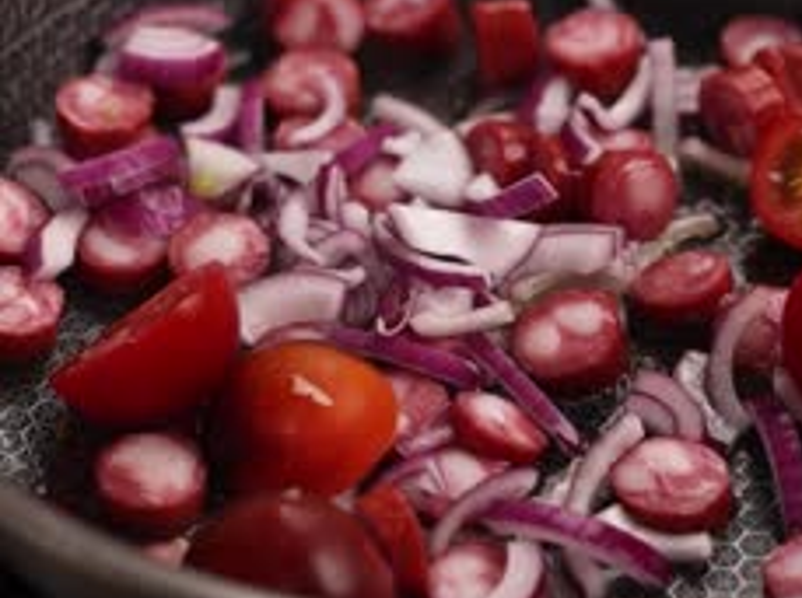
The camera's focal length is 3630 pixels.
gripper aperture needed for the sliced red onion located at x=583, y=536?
0.6 cm
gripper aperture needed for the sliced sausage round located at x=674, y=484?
2.3 cm
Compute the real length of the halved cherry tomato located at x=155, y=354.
3.7 cm
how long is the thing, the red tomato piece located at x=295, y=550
3.4 cm
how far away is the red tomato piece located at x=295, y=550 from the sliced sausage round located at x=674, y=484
9.0 cm
